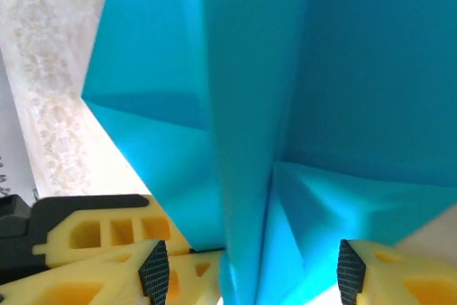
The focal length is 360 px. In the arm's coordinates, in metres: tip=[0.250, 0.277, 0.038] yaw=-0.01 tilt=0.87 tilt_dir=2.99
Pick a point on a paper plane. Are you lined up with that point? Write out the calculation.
Paper plane: at (324, 65)
Spot straight below the gripper: (299, 230)
Error right in the image ≈ -0.001 m
Error up in the image ≈ 0.047 m
Image right, in the arm's axes = (cos(yaw), sin(yaw)) = (cos(-0.01), sin(-0.01)) = (1.000, -0.010)
Image up, in the arm's axes = (-sin(yaw), cos(yaw)) = (0.010, 1.000)
Move = error right × image right + error up × image up = -0.001 × (1.000, -0.010) + 0.047 × (0.010, 1.000) = (-0.001, 0.047) m
Goal = tip + move = (0.250, 0.277) + (-0.001, 0.047) = (0.249, 0.324) m
Distance to move = √((-0.001)² + 0.047²) = 0.047 m
Lined up (within 0.02 m)? 0.047 ≥ 0.02, so no
